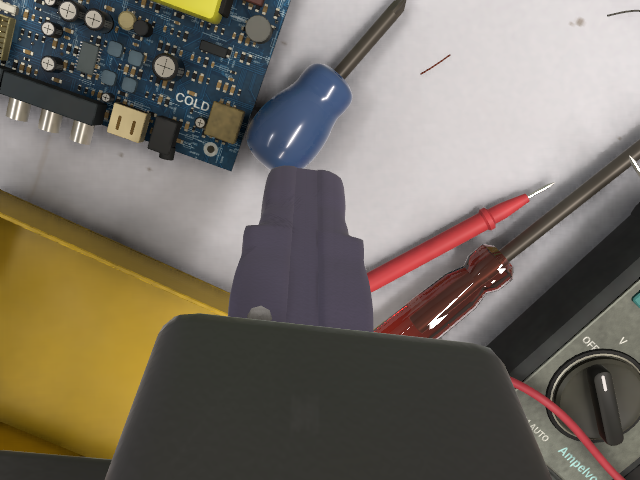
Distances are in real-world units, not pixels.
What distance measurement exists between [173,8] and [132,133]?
0.05m

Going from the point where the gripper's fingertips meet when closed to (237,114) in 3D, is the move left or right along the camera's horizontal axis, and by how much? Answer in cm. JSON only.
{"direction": "left", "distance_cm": 2.9}

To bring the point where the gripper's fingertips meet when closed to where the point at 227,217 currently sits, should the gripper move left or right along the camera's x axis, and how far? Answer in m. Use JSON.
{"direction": "left", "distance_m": 0.036}

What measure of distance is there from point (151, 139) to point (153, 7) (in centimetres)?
5.2

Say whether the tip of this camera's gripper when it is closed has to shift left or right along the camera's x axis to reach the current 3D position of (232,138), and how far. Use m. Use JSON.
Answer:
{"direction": "left", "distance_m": 0.031}

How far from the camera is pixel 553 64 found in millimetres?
237

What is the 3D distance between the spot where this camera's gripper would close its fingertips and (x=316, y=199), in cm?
2.2

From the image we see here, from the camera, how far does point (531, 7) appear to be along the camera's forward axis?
0.23m

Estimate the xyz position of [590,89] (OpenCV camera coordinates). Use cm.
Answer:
(11.4, -6.3, 23.9)

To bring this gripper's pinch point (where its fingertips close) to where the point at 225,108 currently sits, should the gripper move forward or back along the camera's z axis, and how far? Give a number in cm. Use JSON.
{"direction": "forward", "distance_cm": 6.4}

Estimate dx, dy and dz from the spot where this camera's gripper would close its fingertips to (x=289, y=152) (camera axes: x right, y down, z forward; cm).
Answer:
(-0.7, -2.0, 5.0)

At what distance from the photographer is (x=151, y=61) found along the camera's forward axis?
232 millimetres

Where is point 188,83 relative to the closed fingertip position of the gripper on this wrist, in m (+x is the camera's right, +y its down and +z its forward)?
(-0.049, -0.051, 0.066)

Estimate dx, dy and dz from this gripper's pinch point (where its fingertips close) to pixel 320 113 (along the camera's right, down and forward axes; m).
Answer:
(0.005, -0.035, 0.051)

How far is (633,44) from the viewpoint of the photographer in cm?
23.5

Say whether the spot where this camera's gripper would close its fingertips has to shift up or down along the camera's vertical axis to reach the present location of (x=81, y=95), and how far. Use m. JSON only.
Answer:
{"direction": "up", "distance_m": 0.046}

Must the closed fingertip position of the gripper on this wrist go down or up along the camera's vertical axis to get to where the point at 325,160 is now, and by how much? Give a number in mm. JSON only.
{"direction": "up", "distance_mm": 21}

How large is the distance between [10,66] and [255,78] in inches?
3.96

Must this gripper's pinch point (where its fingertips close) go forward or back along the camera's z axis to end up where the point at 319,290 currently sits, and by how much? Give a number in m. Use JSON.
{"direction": "back", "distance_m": 0.057}

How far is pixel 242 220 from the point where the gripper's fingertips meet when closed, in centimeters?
9.1
